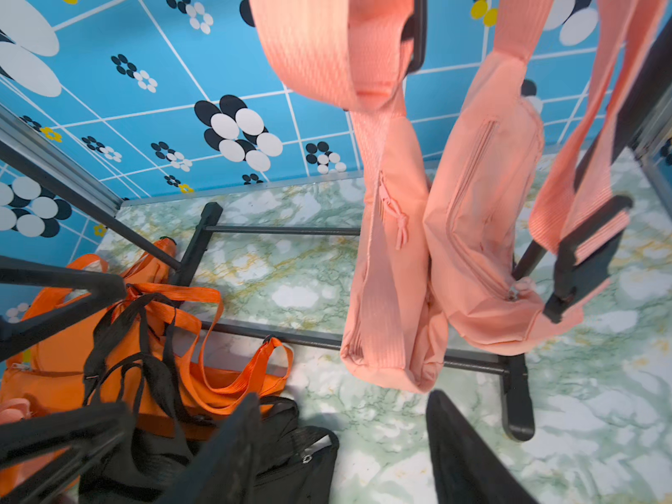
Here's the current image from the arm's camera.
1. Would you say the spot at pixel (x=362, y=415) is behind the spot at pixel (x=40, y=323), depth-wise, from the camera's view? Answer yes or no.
Yes
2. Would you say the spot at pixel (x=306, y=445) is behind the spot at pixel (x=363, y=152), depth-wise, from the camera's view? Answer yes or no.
Yes
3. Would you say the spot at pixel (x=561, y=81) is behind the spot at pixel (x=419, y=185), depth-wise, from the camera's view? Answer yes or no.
Yes
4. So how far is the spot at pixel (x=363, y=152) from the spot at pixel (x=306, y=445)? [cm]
35.6
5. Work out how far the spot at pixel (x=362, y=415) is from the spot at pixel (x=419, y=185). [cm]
28.2
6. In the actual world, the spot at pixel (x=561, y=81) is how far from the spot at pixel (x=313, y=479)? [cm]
63.6
